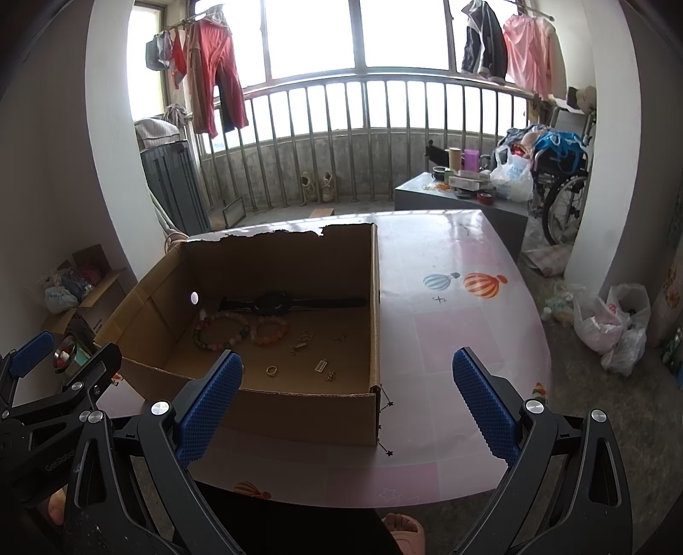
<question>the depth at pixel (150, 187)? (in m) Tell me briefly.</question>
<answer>Depth: 1.017 m.</answer>
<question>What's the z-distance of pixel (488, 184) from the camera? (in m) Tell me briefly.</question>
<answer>Roughly 0.886 m.</answer>
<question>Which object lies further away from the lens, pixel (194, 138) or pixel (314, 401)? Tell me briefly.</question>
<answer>Pixel (194, 138) is the more distant one.</answer>
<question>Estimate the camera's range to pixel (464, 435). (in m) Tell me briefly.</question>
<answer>Estimated at 0.202 m.</answer>
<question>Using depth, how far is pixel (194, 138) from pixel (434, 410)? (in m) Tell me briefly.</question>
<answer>That's roughly 2.554 m.</answer>
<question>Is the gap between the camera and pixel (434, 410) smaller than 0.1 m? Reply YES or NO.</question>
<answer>NO</answer>
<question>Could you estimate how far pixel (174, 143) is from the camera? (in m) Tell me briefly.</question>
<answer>I'd say 1.131 m.</answer>
